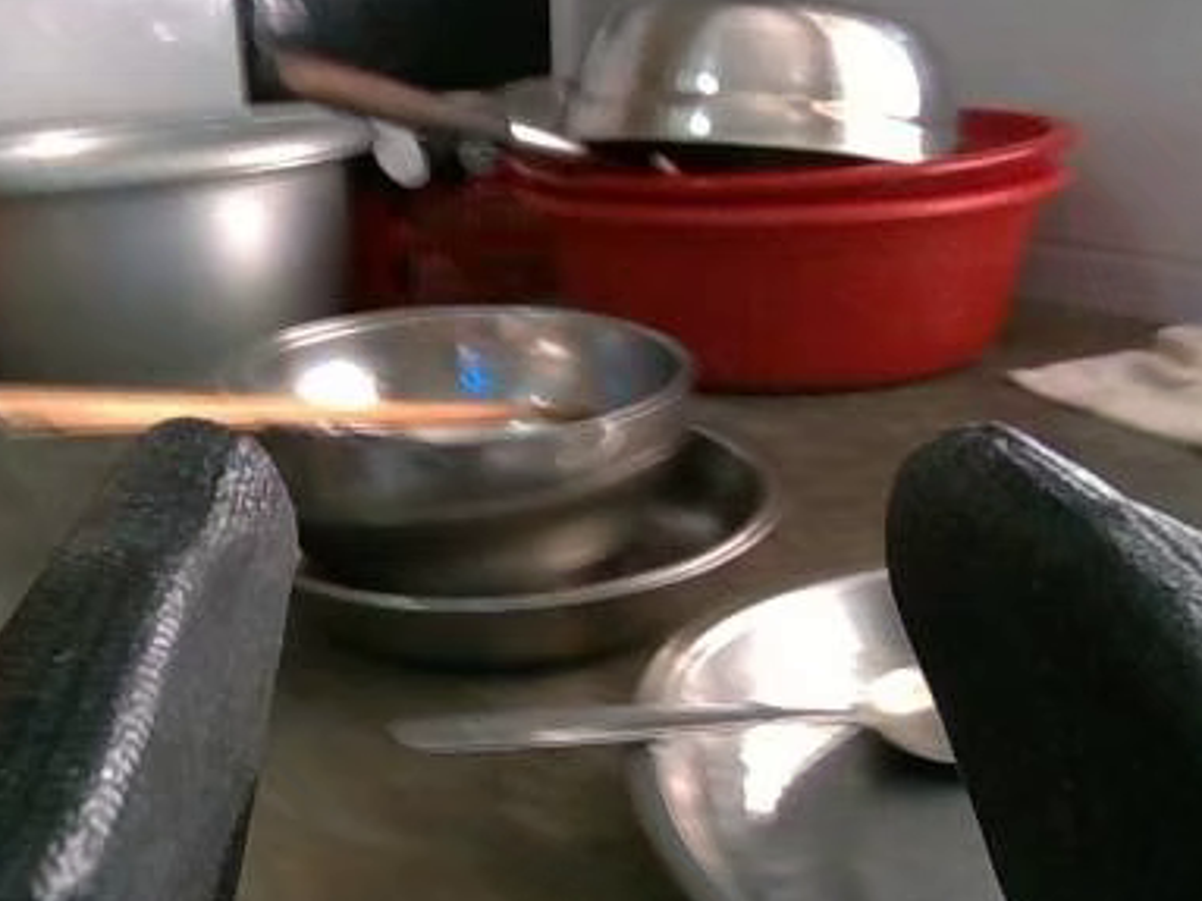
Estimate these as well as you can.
What's the range from the camera to the spoon near (896, 704)?
Around 30.9cm.

What is the longest dimension of the small steel bowl near (692, 70)?
Around 17.1cm.

Estimate, in the real 3D scene, the distance from the small steel bowl near (692, 70) to the spoon near (896, 704).
Around 36.8cm.

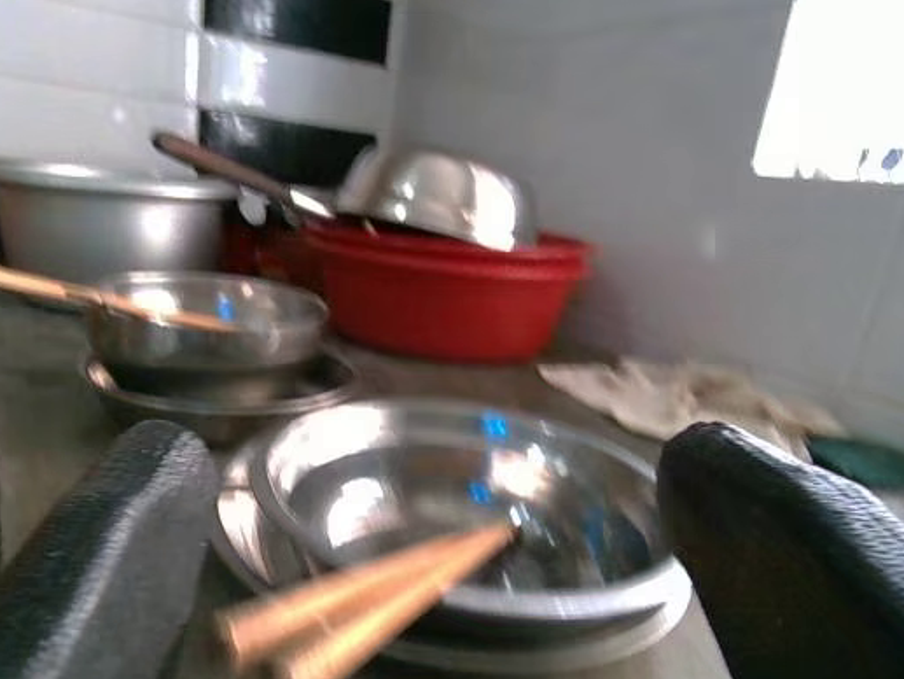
What's the range from the camera to the small steel bowl near (458, 198)?
Around 62.8cm.

Estimate, in the real 3D scene, the distance from the small steel bowl near (458, 198) to the thin wooden stick near (315, 667).
Around 54.8cm.

